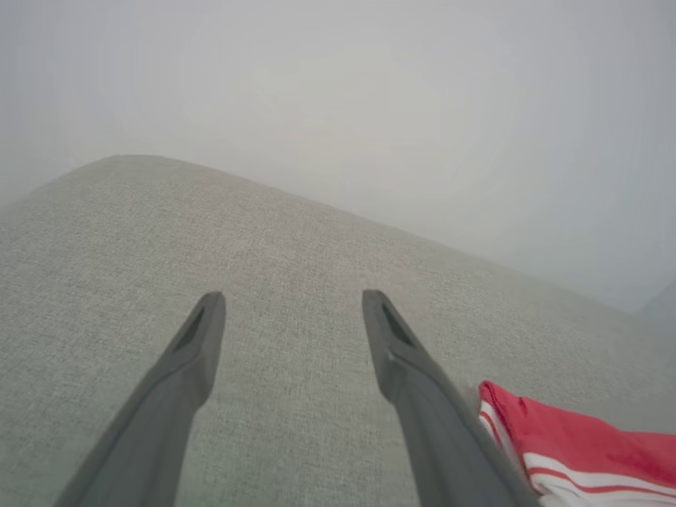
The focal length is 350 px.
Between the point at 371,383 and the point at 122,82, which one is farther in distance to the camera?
the point at 122,82

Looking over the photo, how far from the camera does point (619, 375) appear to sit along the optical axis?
314 millimetres

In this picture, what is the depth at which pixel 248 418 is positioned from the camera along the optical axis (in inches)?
6.93

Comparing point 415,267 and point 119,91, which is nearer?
point 415,267

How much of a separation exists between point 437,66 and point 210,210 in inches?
15.85

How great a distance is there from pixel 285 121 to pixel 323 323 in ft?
1.376

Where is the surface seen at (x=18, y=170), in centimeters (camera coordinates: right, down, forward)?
(-65.4, -17.1, 62.3)

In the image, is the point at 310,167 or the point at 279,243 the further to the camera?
the point at 310,167

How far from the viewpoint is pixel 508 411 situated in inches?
8.91

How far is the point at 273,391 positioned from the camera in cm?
19.2

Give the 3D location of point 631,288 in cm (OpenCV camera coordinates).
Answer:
(57.9, 6.9, 73.3)

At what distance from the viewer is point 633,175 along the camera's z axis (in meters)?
0.601

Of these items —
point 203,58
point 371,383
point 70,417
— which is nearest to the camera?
point 70,417

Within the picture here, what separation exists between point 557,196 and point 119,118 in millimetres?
773

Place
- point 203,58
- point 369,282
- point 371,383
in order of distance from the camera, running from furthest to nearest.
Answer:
point 203,58
point 369,282
point 371,383

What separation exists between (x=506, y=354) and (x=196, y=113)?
556 mm

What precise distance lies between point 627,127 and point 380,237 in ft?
1.536

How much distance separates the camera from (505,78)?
1.710 ft

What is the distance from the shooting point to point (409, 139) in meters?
0.572

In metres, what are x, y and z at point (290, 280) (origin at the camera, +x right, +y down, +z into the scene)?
(-0.038, 0.021, 0.271)

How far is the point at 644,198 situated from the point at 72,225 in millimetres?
824

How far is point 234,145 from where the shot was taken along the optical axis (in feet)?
1.907

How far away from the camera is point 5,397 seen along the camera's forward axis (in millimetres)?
143
